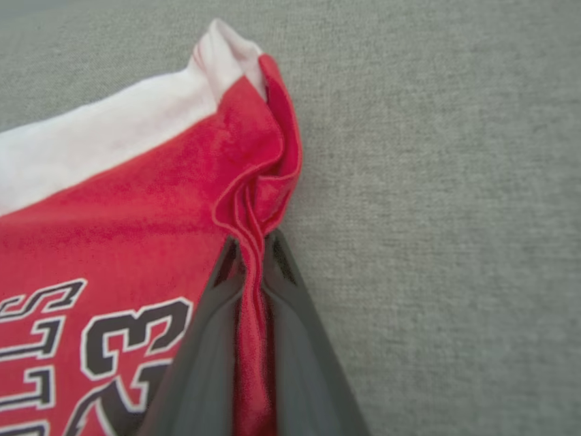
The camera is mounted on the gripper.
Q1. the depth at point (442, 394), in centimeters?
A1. approximately 9.5 cm

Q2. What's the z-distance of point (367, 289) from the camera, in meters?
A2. approximately 0.104 m

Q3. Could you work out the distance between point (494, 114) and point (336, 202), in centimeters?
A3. approximately 6.2 cm

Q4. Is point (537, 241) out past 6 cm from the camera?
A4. yes

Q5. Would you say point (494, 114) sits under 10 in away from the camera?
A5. yes

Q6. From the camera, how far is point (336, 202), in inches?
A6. approximately 4.5 in

